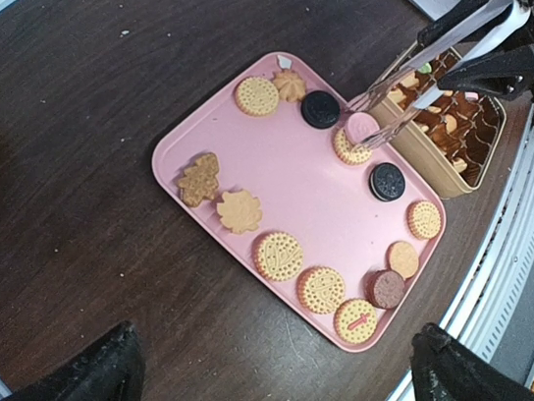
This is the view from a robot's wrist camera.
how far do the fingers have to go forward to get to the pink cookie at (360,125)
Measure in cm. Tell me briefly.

That'd be 30.5 centimeters.

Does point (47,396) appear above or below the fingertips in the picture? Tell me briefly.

Point (47,396) appears below the fingertips in the picture.

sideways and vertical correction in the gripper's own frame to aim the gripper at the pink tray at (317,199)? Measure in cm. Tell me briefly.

Move the gripper 4.2 centimeters right and 8.0 centimeters down.

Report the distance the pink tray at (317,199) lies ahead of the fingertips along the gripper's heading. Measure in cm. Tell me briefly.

About 24.6 centimeters, forward only.

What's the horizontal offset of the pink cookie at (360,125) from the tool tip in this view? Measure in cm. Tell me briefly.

It comes to 9.7 centimeters right.

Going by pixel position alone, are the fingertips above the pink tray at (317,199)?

No.

